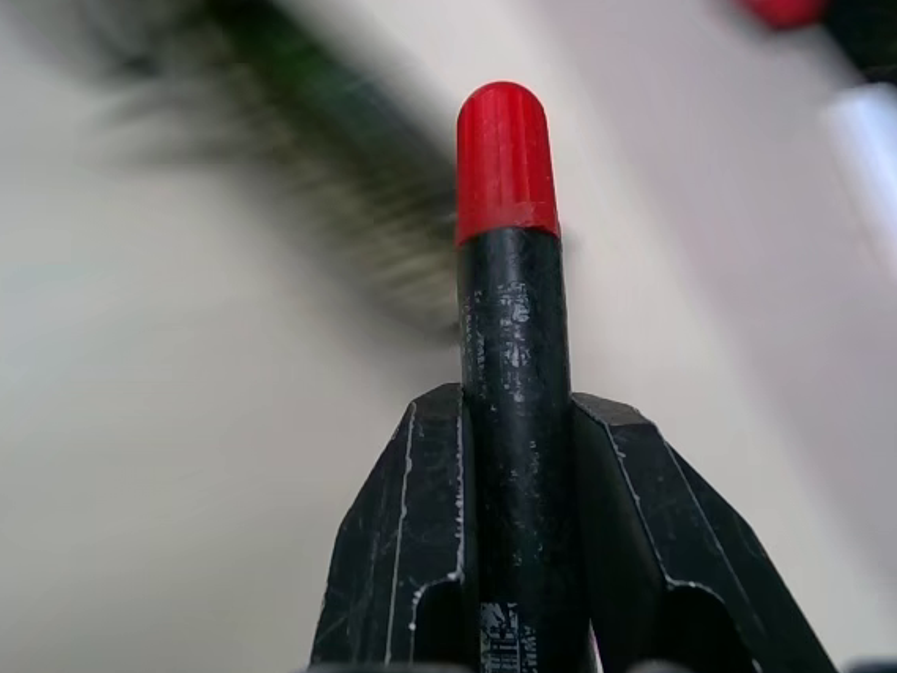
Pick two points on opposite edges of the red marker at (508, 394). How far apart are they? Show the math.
Actual size ≈ 1.5 cm
Edge pixels: (466, 398), (569, 390)
Size in the image = √((569 - 466)² + (398 - 390)²) = 103 px
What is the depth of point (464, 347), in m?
0.096
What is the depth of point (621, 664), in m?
0.068
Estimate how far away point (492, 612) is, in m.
0.078
